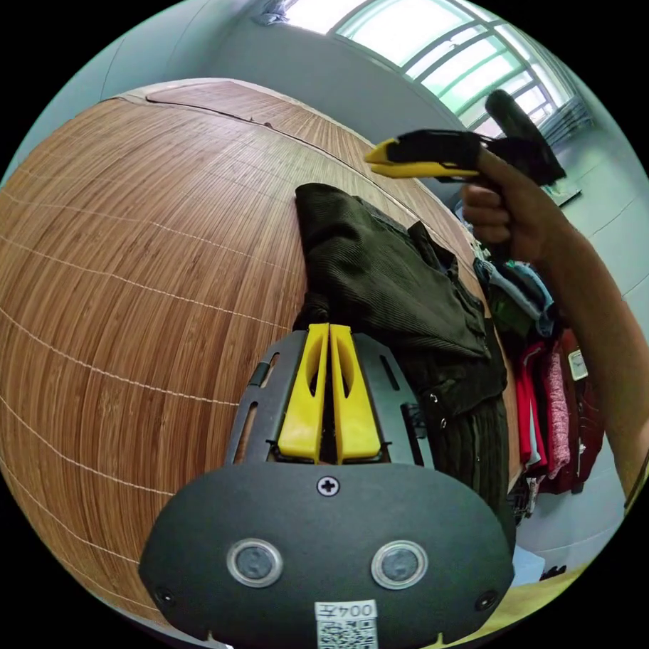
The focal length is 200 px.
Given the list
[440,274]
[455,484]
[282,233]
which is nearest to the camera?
[455,484]

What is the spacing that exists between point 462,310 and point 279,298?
0.529 metres

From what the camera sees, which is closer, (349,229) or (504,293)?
(349,229)

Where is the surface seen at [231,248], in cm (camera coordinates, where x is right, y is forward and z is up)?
(-11.6, 22.7, 9.6)

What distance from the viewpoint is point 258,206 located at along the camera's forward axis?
27.8 cm

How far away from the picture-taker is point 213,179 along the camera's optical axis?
25.1 cm

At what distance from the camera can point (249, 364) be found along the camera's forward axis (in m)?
0.189

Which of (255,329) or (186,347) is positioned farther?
(255,329)

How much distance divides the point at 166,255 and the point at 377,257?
0.302 metres

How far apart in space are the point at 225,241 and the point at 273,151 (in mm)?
350

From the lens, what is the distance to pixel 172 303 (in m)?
0.167

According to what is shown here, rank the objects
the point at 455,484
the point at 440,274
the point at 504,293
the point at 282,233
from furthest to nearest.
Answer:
the point at 504,293
the point at 440,274
the point at 282,233
the point at 455,484

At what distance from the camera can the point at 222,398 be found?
0.534ft

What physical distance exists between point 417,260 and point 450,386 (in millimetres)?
303

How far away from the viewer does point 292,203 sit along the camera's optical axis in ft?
1.059

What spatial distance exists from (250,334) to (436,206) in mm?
1703

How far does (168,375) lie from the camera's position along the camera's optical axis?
0.470ft

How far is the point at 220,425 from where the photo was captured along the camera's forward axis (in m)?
0.152

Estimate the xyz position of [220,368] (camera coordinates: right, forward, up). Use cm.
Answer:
(-9.8, 17.2, -4.1)

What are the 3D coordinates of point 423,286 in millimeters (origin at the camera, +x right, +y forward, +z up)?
(222, 419, 87)

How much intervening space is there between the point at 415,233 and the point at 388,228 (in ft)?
0.527

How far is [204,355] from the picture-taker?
0.168 metres

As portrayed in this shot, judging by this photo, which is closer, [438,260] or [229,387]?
[229,387]
